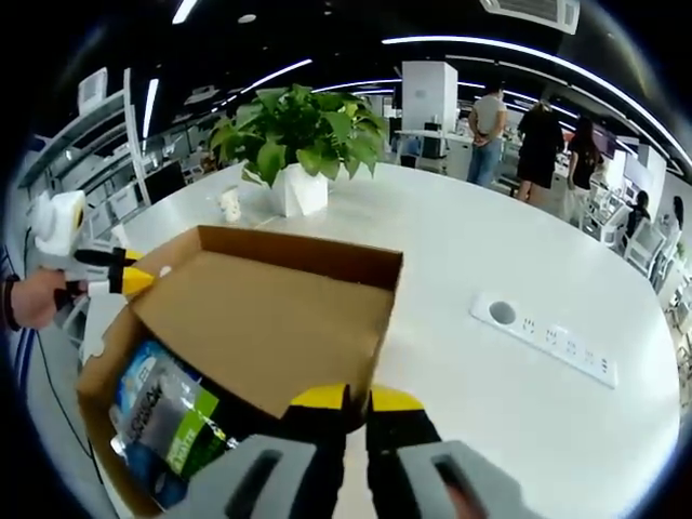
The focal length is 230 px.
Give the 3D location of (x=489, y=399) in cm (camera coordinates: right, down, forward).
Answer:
(13.8, 12.5, 18.1)

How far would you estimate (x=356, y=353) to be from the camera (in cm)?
15.2

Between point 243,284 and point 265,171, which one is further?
point 265,171

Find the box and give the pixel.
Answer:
(96, 377)

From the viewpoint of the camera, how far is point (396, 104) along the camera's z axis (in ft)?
14.00

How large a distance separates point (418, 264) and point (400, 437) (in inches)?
12.18

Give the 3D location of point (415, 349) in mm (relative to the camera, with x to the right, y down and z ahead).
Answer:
(66, 79, 237)

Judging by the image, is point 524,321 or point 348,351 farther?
point 524,321

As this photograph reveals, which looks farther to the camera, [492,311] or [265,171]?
[265,171]

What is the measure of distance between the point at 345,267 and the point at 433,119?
17.696ft

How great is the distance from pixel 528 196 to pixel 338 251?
2601mm

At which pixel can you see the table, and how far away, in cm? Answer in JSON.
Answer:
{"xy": [487, 260], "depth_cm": 35.6}

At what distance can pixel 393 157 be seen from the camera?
3779 millimetres

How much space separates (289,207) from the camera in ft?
1.55

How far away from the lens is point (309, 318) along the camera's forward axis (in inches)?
7.07

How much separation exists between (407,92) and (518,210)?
17.114 feet

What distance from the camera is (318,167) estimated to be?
0.37 metres

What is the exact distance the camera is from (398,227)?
44.1cm

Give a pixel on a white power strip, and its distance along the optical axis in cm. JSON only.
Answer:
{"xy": [546, 342], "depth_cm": 21.9}

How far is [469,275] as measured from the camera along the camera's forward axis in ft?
1.07
